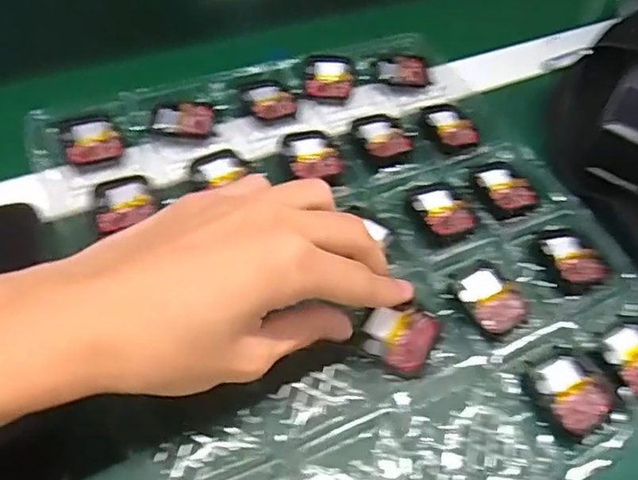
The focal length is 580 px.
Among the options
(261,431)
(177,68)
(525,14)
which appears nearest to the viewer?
(261,431)

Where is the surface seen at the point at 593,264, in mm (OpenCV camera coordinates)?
(173, 15, 367)

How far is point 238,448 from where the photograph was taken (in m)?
0.279

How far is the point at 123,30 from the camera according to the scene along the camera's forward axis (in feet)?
2.593

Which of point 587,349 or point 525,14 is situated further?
point 525,14

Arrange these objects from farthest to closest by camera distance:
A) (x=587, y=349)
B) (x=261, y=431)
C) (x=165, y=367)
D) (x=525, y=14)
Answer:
(x=525, y=14)
(x=587, y=349)
(x=261, y=431)
(x=165, y=367)

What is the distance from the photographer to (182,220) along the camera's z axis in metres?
0.244

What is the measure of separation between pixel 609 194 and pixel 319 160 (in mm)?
197

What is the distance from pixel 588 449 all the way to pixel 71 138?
354 millimetres

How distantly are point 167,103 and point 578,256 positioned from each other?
294 mm

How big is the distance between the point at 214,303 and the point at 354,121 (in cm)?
23.4

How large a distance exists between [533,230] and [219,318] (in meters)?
0.241

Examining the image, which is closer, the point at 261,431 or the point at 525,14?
the point at 261,431

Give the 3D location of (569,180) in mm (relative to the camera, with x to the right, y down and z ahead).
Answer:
(172, -41, 400)

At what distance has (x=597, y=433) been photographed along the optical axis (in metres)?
0.308

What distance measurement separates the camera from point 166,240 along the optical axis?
235 millimetres

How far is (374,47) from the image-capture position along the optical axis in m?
0.484

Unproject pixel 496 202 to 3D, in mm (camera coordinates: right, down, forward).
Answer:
(118, -25, 389)

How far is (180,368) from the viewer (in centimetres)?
22.2

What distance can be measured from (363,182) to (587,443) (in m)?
0.198

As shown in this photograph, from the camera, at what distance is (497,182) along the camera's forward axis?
1.318ft

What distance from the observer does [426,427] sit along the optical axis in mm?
303

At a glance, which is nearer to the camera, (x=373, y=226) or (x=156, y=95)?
(x=373, y=226)
